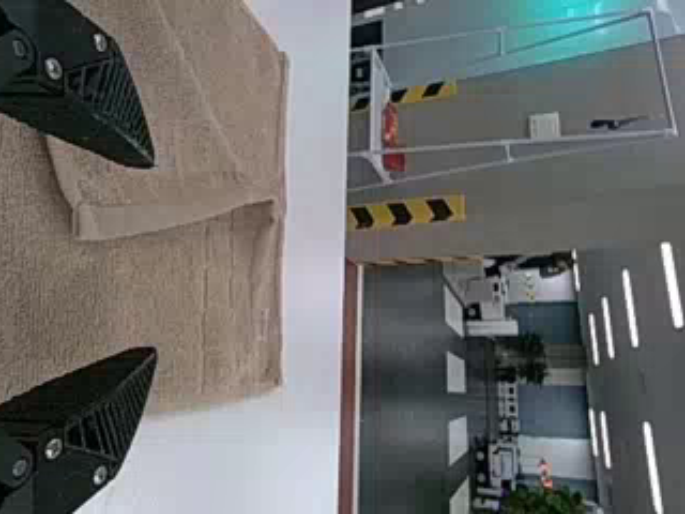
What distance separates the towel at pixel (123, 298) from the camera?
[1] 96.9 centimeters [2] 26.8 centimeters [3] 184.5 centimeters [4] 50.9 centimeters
[2] 26.8 centimeters

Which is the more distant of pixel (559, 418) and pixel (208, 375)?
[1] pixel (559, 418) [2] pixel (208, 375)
[1] pixel (559, 418)

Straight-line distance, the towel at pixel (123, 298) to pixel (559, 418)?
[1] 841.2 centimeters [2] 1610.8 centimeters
[2] 1610.8 centimeters

